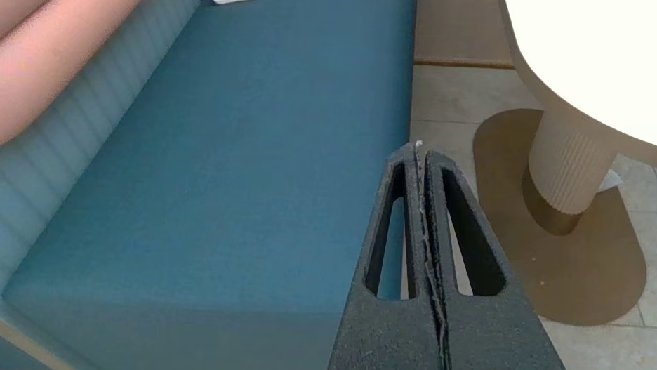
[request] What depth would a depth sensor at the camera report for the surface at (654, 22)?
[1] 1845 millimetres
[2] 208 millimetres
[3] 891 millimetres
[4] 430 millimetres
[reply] [4]
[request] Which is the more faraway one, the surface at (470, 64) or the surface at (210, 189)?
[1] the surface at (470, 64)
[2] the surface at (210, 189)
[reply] [1]
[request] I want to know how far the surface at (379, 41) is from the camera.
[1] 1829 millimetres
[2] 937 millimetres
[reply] [2]
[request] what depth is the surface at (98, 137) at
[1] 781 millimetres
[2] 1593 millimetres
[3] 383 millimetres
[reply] [1]
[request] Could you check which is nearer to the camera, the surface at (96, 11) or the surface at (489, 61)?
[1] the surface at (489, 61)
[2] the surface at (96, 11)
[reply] [2]
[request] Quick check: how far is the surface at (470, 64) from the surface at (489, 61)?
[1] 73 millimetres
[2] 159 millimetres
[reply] [1]
